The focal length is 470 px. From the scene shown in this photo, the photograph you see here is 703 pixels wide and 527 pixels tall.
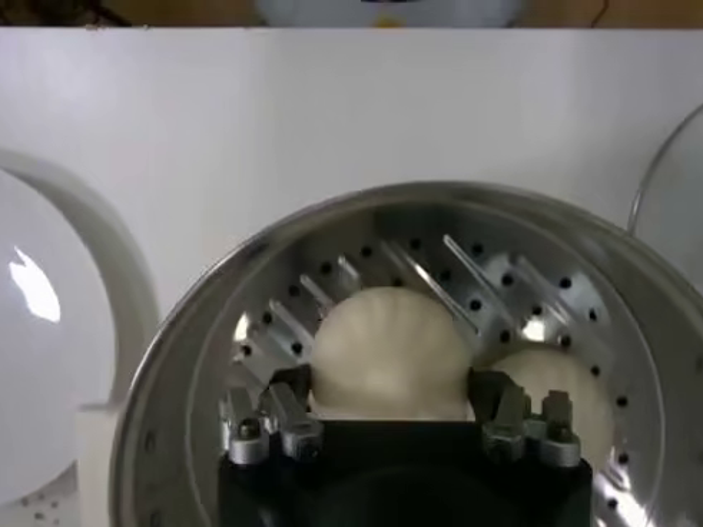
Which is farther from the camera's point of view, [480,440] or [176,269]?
[176,269]

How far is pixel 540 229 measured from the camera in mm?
260

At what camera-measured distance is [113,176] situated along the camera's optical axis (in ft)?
1.386

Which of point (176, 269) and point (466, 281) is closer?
point (466, 281)

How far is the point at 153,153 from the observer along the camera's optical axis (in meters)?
0.419

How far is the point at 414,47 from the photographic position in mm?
401

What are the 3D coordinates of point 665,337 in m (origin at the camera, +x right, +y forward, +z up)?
(0.168, 0.244, -0.040)

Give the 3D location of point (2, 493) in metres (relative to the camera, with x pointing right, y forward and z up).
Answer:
(-0.329, 0.448, -0.217)

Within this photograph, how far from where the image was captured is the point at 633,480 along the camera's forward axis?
0.270 meters

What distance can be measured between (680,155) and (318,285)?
342 millimetres

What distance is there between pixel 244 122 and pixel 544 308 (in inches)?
11.52

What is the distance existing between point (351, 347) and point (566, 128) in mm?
298

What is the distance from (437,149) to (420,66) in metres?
0.072

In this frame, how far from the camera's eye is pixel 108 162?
42.1 centimetres

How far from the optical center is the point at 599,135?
0.399 m

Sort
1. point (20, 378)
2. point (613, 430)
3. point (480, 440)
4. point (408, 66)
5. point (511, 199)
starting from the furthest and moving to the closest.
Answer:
point (20, 378) → point (408, 66) → point (613, 430) → point (511, 199) → point (480, 440)

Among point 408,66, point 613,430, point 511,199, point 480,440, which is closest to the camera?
point 480,440

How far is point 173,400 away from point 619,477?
0.260 meters

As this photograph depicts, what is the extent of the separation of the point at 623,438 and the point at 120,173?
43.7cm

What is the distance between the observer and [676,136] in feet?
1.288

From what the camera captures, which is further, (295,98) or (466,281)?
(295,98)

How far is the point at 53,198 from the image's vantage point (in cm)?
42.8

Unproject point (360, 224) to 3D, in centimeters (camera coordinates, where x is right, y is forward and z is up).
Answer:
(0.5, 26.6, 2.2)
